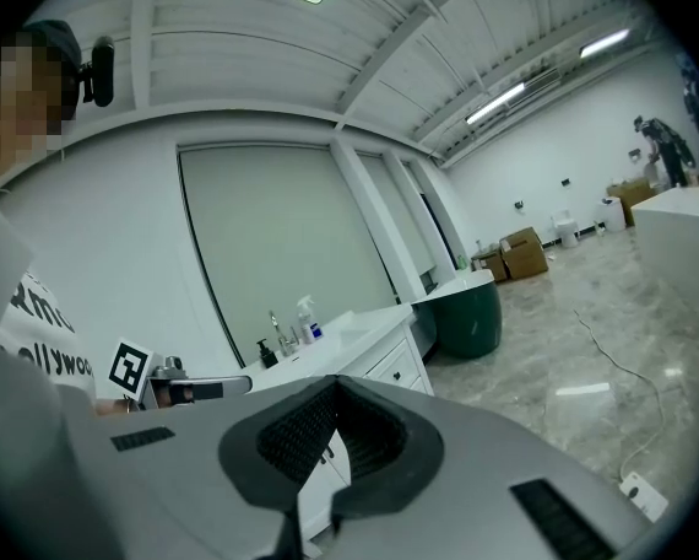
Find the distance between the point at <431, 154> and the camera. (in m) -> approximately 3.225 m
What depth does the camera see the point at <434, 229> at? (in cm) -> approximately 238.6 cm
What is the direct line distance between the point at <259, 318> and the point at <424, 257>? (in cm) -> approximately 213.8 cm
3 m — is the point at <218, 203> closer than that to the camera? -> yes
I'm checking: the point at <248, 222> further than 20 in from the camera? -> yes
